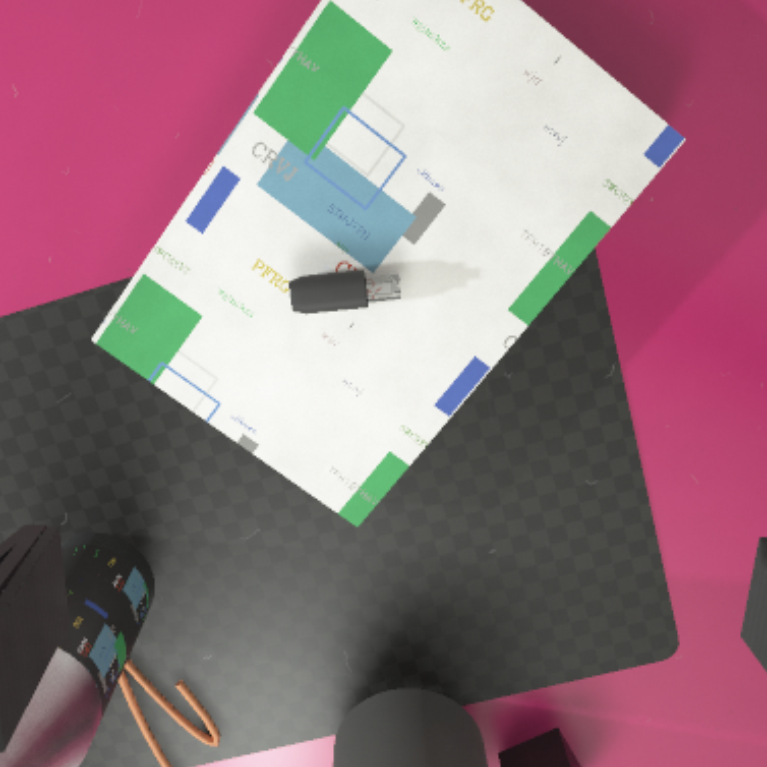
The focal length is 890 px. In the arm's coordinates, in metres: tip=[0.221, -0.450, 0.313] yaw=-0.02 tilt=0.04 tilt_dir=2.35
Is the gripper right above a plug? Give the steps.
Plug: at (342, 289)
Spot straight below the gripper: (377, 262)
Gap right in the image ≈ -0.016 m
Gap up in the image ≈ -0.010 m
Image right, in the arm's axes = (cos(yaw), sin(yaw)) = (cos(-0.02), sin(-0.02)) = (1.000, -0.020)
Image up, in the arm's axes = (-sin(yaw), cos(yaw)) = (0.020, 1.000)
Move = gap right × image right + gap up × image up = -0.016 × (1.000, -0.020) + (-0.010) × (0.020, 1.000) = (-0.016, -0.010) m
Goal = tip + move = (0.221, -0.450) + (-0.016, -0.010) = (0.205, -0.460) m
Distance to move = √((-0.016)² + (-0.010)²) = 0.019 m
Lined up (within 0.02 m)? 0.019 < 0.02, so yes
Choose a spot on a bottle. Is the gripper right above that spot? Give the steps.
Bottle: at (70, 684)
Spot straight below the gripper: (377, 262)
Gap right in the image ≈ -0.125 m
Gap up in the image ≈ -0.163 m
Image right, in the arm's axes = (cos(yaw), sin(yaw)) = (cos(-0.02), sin(-0.02)) = (1.000, -0.020)
Image up, in the arm's axes = (-sin(yaw), cos(yaw)) = (0.020, 1.000)
Move = gap right × image right + gap up × image up = -0.125 × (1.000, -0.020) + (-0.163) × (0.020, 1.000) = (-0.128, -0.161) m
Goal = tip + move = (0.221, -0.450) + (-0.128, -0.161) = (0.093, -0.611) m
Distance to move = √((-0.128)² + (-0.161)²) = 0.206 m
Lined up (within 0.02 m)? 0.206 ≥ 0.02, so no
